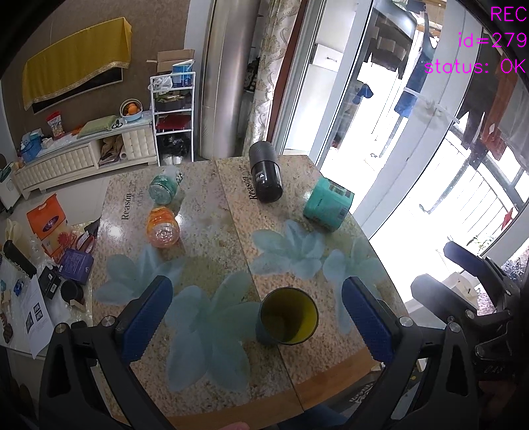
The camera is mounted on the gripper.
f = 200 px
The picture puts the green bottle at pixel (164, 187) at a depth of 39.8 cm.
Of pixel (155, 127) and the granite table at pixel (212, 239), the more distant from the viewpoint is pixel (155, 127).
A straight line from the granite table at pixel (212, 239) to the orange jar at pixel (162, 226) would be 10.8 cm long.
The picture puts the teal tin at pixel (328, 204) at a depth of 41.9 cm.
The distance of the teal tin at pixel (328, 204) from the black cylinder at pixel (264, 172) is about 16.3 cm.
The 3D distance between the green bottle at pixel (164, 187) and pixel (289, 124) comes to 151.9 cm.
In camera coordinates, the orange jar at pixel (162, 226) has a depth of 33.9 cm.
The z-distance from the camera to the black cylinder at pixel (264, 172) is 47.1 cm.
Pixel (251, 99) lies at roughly 148.3 cm from the camera.
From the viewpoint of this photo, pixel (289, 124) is 162.4 cm away.
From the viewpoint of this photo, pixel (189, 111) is 137.9 cm away.
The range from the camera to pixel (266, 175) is 46.6 cm.
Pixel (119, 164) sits 144.8 cm from the camera.
